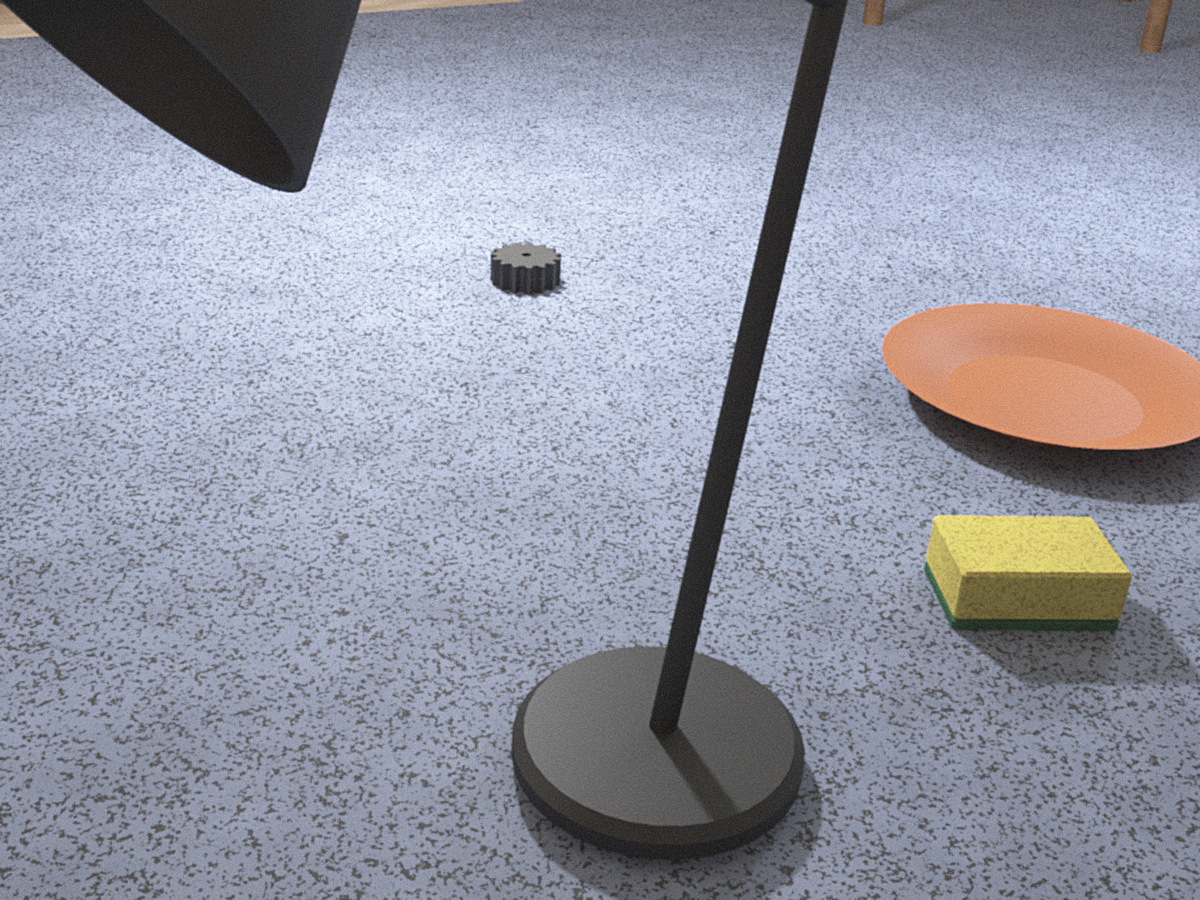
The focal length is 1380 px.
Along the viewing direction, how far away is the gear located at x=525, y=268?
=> about 103.2 centimeters
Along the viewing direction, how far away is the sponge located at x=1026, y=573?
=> about 67.5 centimeters
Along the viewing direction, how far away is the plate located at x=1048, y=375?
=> about 94.9 centimeters
